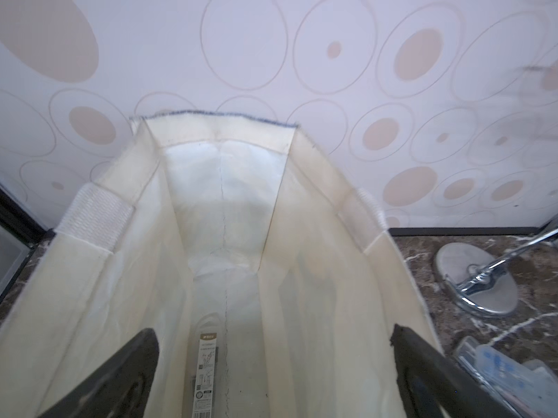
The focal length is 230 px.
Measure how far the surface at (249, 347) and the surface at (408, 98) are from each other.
419 mm.
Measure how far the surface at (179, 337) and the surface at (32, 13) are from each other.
382 mm.
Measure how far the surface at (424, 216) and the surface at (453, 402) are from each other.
574 mm.
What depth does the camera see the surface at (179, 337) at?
304 mm.
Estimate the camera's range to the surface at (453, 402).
65 mm.
